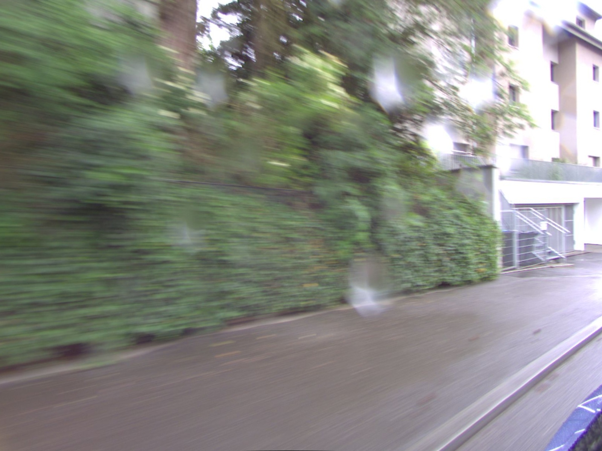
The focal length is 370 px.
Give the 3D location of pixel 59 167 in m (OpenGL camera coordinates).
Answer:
(-2.29, 0.53, -3.47)

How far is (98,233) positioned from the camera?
3.54 metres

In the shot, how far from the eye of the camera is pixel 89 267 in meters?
3.41

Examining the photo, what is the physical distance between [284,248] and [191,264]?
1421 millimetres

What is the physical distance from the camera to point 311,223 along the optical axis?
561 cm

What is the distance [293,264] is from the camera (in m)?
5.19

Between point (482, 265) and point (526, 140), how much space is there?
1369cm

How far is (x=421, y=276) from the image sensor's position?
7.02 meters

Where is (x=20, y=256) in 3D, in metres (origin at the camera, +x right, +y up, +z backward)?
(-2.44, -0.26, -3.18)

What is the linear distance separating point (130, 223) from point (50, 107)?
2.52 metres

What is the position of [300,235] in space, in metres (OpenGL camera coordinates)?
(-0.01, -0.14, -5.36)

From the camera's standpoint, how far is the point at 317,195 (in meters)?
5.83

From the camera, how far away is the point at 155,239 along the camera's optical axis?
382cm

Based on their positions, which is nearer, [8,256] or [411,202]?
[8,256]

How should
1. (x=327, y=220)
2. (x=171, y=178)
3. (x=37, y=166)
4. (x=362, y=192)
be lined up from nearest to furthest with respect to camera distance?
1. (x=37, y=166)
2. (x=171, y=178)
3. (x=327, y=220)
4. (x=362, y=192)

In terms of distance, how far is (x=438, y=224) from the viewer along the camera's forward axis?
7698 mm

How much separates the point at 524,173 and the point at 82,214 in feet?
55.8

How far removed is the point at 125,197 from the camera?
3.15 meters

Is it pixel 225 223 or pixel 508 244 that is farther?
pixel 508 244

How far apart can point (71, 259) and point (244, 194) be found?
2304 mm

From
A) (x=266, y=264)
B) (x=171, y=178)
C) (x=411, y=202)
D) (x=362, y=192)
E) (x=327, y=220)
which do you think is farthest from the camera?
(x=411, y=202)

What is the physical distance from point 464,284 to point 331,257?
13.2 ft

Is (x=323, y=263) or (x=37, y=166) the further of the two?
(x=323, y=263)
